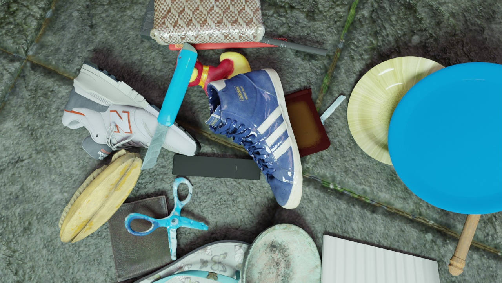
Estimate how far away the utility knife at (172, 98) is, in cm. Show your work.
Edge pixels: (190, 44), (150, 168)
True size across the line of sight ≈ 19.5 cm
Apparent size = √((190 - 150)² + (168 - 44)²) = 130 px
Focal length ≈ 360 px
Distance = focal length × true size / apparent size = 360 × 19.5 / 130 = 54.0 cm
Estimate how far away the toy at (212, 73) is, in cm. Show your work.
Edge pixels: (188, 86), (244, 56)
True size across the line of sight ≈ 10.9 cm
Apparent size = √((244 - 188)² + (86 - 56)²) = 64 px
Distance = focal length × true size / apparent size = 360 × 10.9 / 64 = 61.3 cm
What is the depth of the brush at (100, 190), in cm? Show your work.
Edge pixels: (137, 153), (61, 241)
True size across the line of sight ≈ 17.8 cm
Apparent size = √((137 - 61)² + (241 - 153)²) = 116 px
Distance = focal length × true size / apparent size = 360 × 17.8 / 116 = 55.2 cm
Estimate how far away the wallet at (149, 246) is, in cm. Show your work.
Edge pixels: (136, 200), (147, 273)
True size across the line of sight ≈ 12.1 cm
Apparent size = √((147 - 136)² + (273 - 200)²) = 74 px
Distance = focal length × true size / apparent size = 360 × 12.1 / 74 = 58.9 cm
